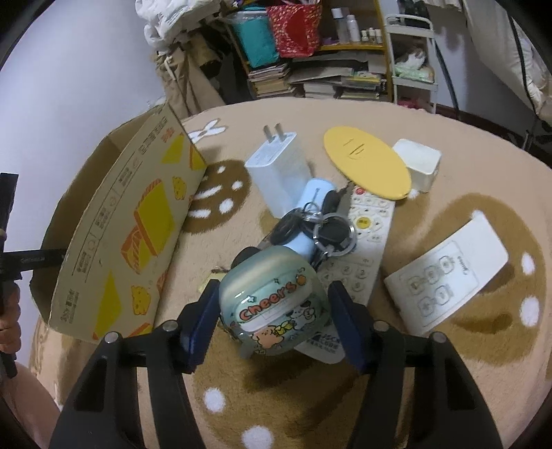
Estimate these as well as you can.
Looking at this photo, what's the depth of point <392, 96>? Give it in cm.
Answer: roughly 67.8 centimeters
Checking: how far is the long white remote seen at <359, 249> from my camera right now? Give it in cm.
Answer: roughly 14.3 centimeters
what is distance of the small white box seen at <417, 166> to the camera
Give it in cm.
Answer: roughly 15.3 centimeters
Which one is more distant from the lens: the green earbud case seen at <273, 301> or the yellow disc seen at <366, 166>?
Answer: the yellow disc
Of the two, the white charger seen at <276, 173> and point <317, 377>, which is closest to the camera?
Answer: point <317, 377>
